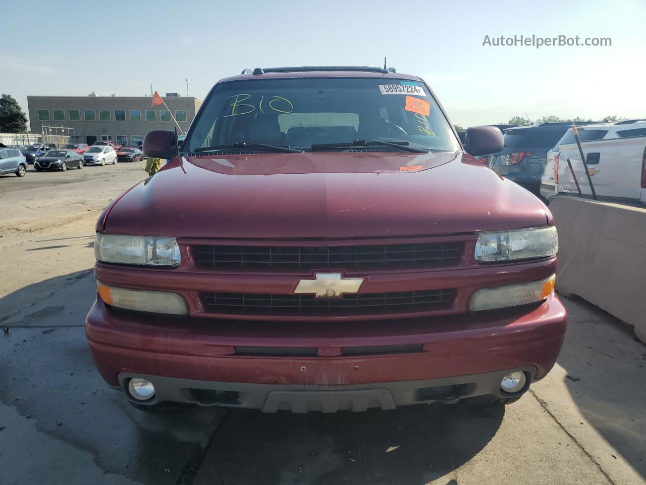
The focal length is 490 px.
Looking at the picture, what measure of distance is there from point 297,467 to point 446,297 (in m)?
1.07

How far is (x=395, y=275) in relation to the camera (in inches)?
77.0

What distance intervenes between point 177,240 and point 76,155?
36.6 m

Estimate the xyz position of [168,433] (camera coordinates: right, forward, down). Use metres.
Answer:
(-0.82, 2.58, 1.02)

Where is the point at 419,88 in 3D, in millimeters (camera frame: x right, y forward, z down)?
(705, 3539, -1121)

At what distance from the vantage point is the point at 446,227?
197 centimetres

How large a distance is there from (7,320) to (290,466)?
330 cm

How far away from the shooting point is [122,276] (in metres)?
2.05

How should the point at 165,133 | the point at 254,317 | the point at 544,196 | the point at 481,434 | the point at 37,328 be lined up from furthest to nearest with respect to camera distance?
the point at 544,196, the point at 37,328, the point at 165,133, the point at 481,434, the point at 254,317

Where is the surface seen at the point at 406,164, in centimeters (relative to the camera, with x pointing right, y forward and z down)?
(45, 259, -42)

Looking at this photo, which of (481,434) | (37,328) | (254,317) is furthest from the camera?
(37,328)

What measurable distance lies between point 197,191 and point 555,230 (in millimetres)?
1615

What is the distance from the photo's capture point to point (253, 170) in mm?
2461

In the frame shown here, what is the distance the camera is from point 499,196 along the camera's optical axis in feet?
7.17

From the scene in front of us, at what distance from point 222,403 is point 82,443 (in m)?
0.99

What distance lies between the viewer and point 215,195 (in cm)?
212

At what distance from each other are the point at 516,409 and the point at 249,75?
2963 millimetres

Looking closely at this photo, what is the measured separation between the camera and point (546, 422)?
8.75 feet

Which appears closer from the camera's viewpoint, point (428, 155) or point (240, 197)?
point (240, 197)

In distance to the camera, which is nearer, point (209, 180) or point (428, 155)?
point (209, 180)

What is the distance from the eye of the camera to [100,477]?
2.24 metres

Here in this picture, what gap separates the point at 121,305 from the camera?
6.92 feet

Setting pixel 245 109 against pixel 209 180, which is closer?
pixel 209 180
